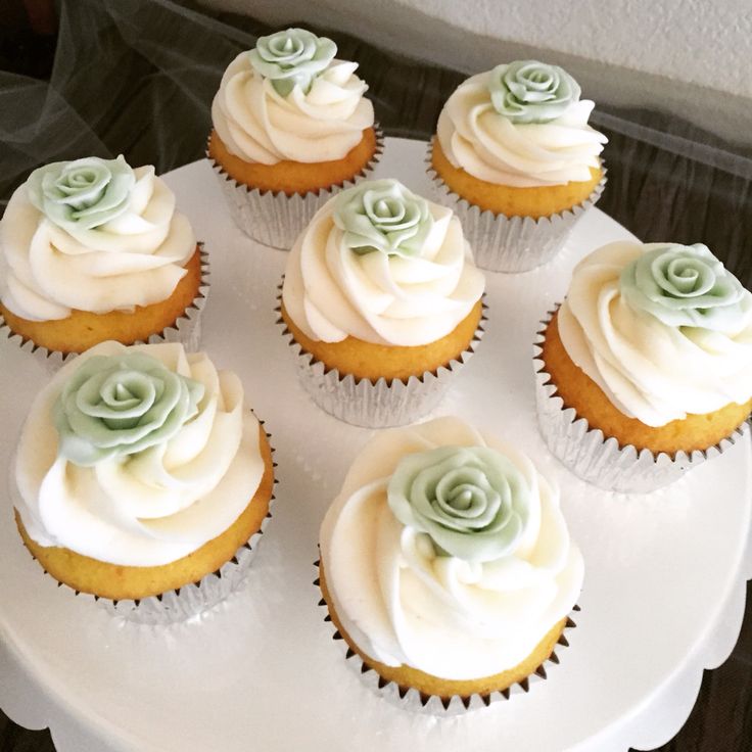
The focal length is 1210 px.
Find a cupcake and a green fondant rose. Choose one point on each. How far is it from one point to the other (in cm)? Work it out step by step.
Cupcake: at (449, 565), depth: about 29.5 cm
Green fondant rose: at (122, 407), depth: about 30.6 cm
Difference across the image: about 9.1 cm
Depth difference = 30.6 - 29.5 = 1.1 cm
Distance = sqrt(difference across the image^2 + depth difference^2) = sqrt(9.1^2 + 1.1^2) = 9.2 cm
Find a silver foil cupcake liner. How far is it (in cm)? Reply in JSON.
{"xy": [434, 700], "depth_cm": 31.3}
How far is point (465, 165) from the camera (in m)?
0.406
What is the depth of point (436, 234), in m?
0.359
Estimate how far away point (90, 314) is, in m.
0.366
